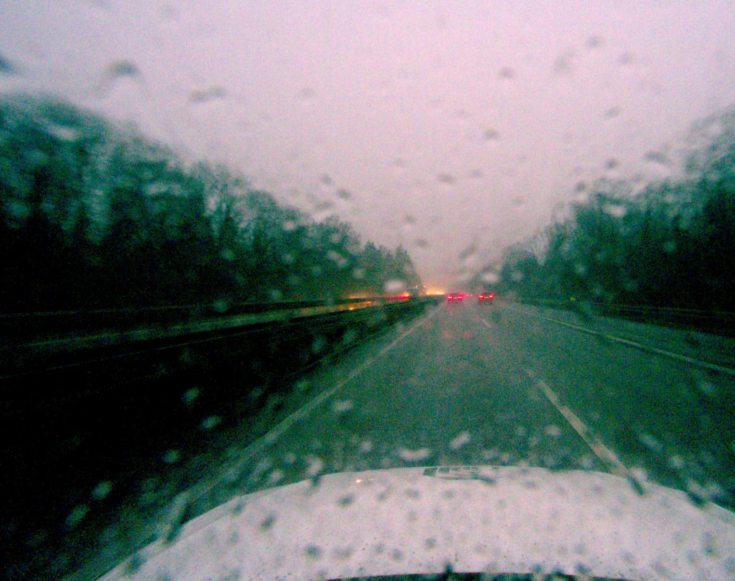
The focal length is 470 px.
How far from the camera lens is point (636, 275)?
120ft

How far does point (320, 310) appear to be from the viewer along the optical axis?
15.3 m

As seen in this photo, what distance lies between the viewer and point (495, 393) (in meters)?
6.69

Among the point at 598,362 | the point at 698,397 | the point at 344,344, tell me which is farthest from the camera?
the point at 344,344

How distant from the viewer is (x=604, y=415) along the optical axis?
17.2ft

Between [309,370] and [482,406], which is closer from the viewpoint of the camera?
[482,406]

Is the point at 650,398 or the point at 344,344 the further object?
the point at 344,344

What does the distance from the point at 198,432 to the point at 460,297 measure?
50750mm

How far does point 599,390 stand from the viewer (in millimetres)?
6655

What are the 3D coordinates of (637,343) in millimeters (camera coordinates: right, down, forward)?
(7778, 1510, 12401)

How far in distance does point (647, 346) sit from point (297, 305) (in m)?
9.47

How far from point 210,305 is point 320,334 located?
24.1 ft

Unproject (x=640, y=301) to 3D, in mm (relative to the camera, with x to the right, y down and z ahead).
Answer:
(22675, 878, 35577)

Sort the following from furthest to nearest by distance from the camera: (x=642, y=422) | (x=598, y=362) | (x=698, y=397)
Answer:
1. (x=598, y=362)
2. (x=698, y=397)
3. (x=642, y=422)

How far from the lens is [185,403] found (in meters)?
6.28

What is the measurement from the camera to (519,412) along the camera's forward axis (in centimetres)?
563

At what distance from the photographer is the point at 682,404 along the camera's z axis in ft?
17.9

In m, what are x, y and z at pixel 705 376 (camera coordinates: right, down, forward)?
(5.82, 1.48, 7.20)

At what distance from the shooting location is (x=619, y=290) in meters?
37.1

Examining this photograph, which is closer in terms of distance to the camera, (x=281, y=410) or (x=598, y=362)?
(x=281, y=410)

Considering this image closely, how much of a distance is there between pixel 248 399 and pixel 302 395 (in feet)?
2.46

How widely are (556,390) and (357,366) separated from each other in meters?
4.32

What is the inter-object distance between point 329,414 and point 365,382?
210 cm
